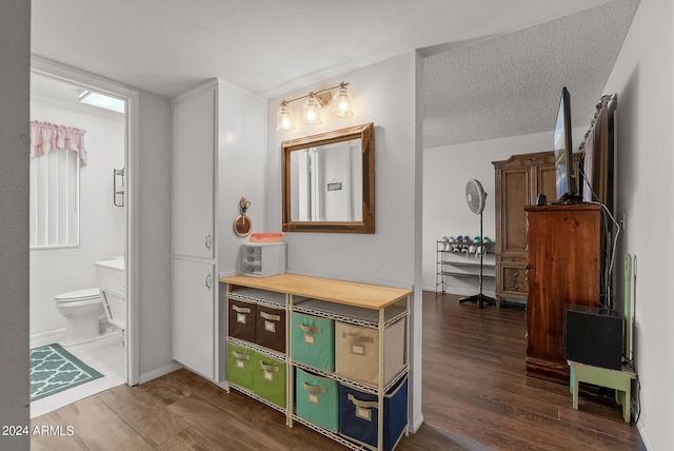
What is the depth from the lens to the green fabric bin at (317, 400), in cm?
187.6
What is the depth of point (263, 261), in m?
2.50
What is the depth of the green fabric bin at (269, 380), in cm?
210.9
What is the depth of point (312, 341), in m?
1.89
